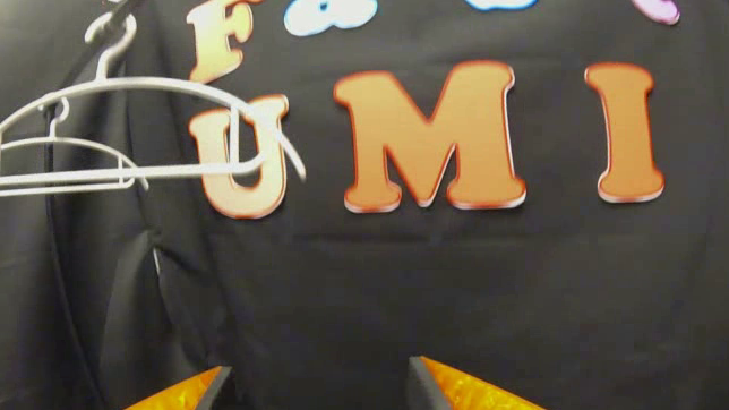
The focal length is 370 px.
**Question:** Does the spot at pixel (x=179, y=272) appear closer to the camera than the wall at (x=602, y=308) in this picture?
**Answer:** no

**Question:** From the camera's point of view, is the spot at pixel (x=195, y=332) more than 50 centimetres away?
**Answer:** yes

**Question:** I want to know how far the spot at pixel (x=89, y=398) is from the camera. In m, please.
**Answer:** roughly 0.701 metres

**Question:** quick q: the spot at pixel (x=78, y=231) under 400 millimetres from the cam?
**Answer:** no

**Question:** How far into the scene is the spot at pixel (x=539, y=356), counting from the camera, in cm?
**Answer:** roughly 70.1 centimetres

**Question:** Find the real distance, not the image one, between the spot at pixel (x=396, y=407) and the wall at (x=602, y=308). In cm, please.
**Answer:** roughly 58.5 centimetres

